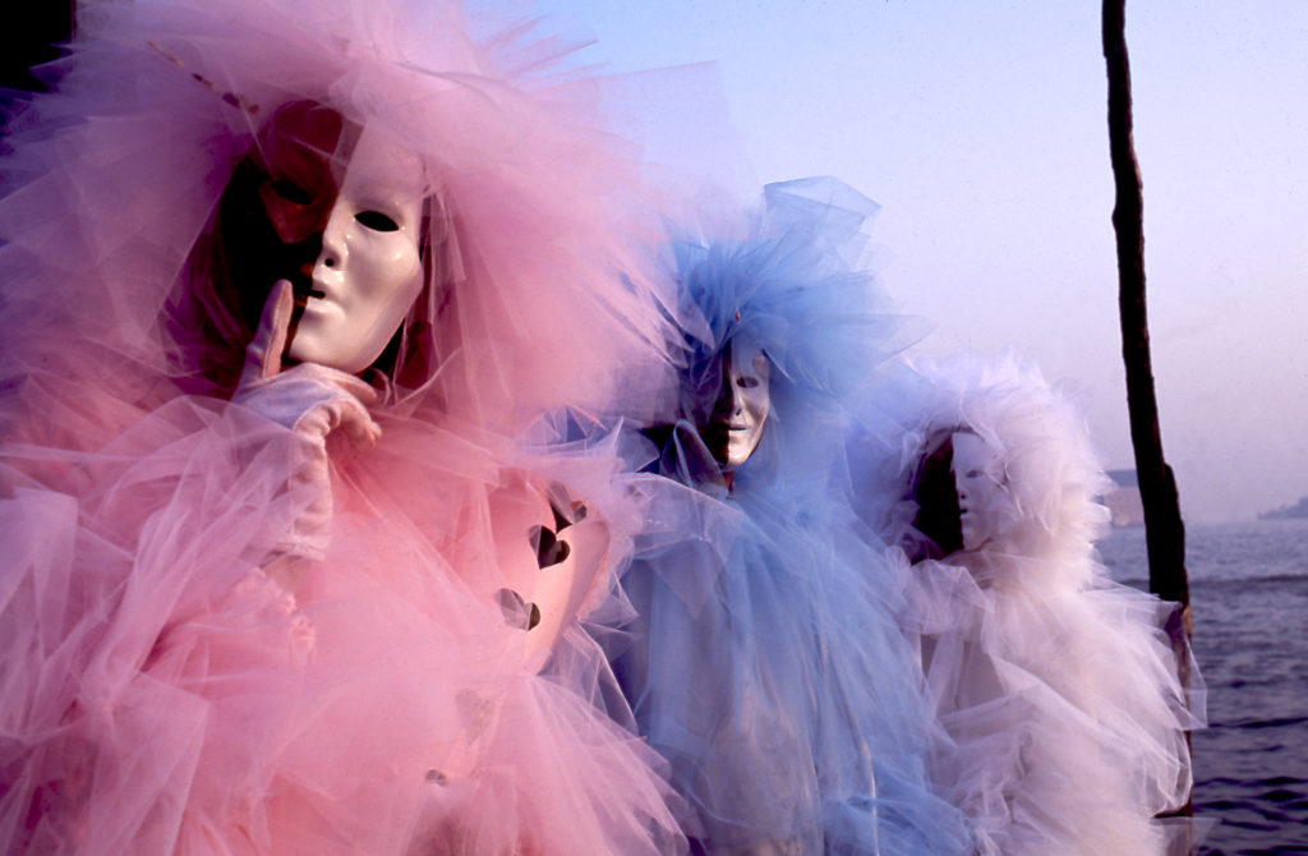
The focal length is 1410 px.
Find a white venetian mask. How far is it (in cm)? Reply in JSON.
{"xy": [364, 261], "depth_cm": 119.0}
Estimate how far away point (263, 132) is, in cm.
119.5
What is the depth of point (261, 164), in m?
1.211
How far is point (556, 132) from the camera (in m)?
1.235
